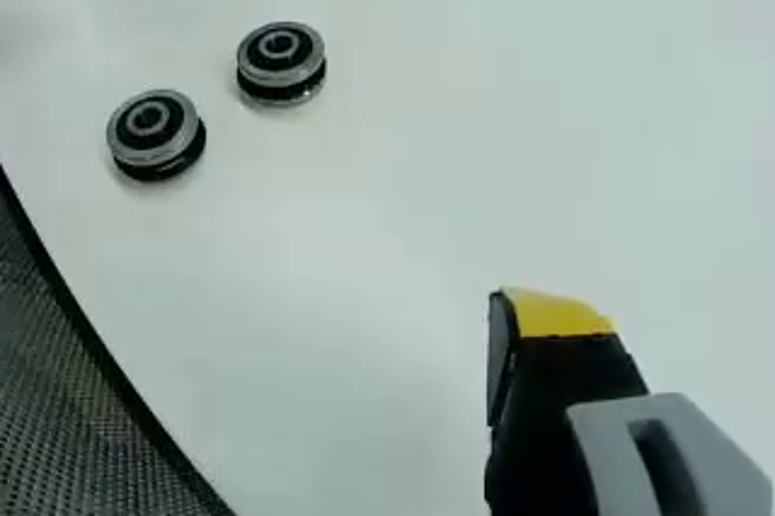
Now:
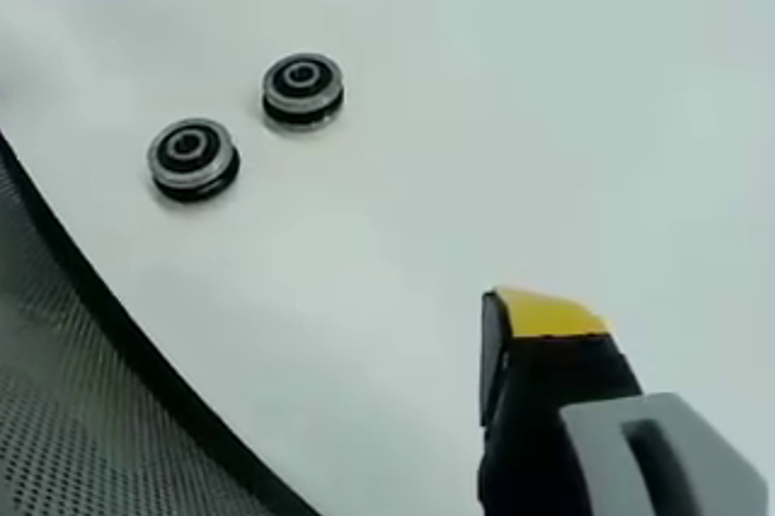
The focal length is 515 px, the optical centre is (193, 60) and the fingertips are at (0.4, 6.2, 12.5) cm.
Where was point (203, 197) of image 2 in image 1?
[164, 176]
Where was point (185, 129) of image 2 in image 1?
[146, 101]
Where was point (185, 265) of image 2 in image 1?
[144, 246]
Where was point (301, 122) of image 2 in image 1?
[279, 96]
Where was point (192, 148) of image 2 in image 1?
[153, 122]
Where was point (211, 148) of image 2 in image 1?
[174, 122]
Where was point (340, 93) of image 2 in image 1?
[321, 65]
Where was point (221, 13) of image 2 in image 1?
out of view
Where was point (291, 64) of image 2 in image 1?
[268, 33]
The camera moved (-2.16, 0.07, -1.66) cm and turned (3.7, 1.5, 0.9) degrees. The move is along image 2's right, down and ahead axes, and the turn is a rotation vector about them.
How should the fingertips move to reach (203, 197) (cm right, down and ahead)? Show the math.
In image 1: (164, 176)
Lens distortion: small
Without the rotation = (164, 176) rotated by (-3.7, -1.5, -0.9) degrees = (152, 212)
Disparity in x = 152 - 203 = -51 px
Pixels from centre = 152 - 193 = -41 px
Depth = (focal length * move right - pixels from centre * move ahead) / disparity = (515 * (-2.16) - (-41) * (-1.66)) / (-51) = (-1112.4 - 68.06) / (-51) = -1180.46 / (-51) = 23.1 cm
Right of the camera ≈ 0.4 cm
Down from the camera ≈ 6.3 cm
Offset = (right, down, depth) - fingertips = (0.4, 6.3, 23.1) - (0.4, 6.2, 12.5) = (0.0, 0.1, 10.6) cm
Between the fingers? no
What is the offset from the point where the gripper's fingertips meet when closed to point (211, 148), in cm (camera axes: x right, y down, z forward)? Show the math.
In image 1: (174, 122)
Lens distortion: small
Without the rotation = (174, 122) rotated by (-3.7, -1.5, -0.9) degrees = (161, 157)
Disparity in x = 161 - 211 = -50 px
Pixels from centre = 161 - 193 = -32 px
Depth = (focal length * move right - pixels from centre * move ahead) / disparity = (515 * (-2.16) - (-32) * (-1.66)) / (-50) = (-1112.4 - 53.12) / (-50) = -1165.52 / (-50) = 23.3 cm
Right of the camera = (x - centre x) * depth / focal length = (211 - 193) * 23.3 / 515 = 0.8 cm
Down from the camera = (y - centre y) * depth / focal length = (148 - 60) * 23.3 / 515 = 4.0 cm
Offset = (right, down, depth) - fingertips = (0.8, 4.0, 23.3) - (0.4, 6.2, 12.5) = (0.4, -2.2, 10.8) cm
Between the fingers? no
